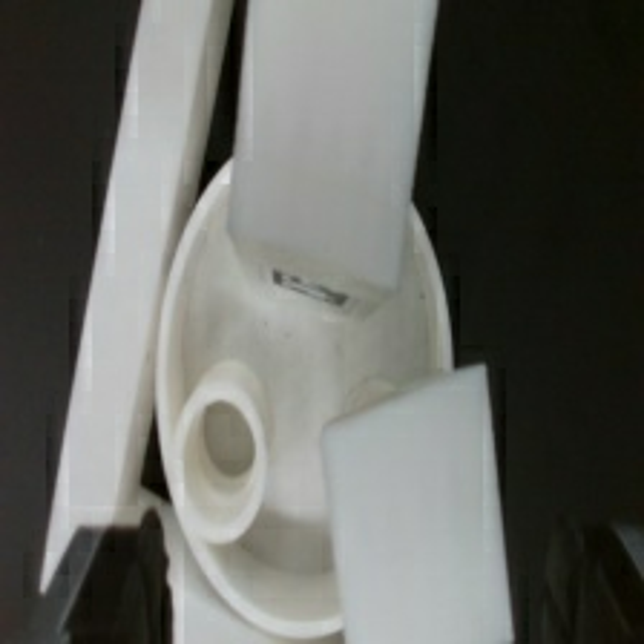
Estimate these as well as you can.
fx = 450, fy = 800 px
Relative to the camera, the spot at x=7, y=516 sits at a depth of 187 millimetres.
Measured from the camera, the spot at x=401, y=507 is 94 millimetres away.
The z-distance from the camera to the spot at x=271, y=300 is 173 millimetres.
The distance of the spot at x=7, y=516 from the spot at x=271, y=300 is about 122 millimetres.
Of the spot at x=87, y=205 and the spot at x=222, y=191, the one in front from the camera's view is the spot at x=222, y=191.
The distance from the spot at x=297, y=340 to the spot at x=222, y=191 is 44 millimetres.
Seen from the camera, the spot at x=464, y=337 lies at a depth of 186 millimetres.
